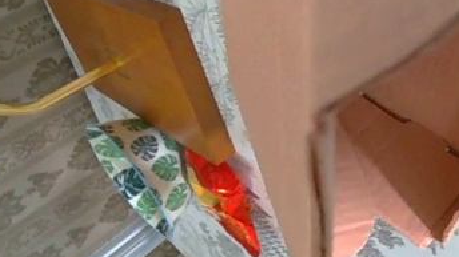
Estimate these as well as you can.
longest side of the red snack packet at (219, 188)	3.5 inches
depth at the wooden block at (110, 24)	14.7 inches
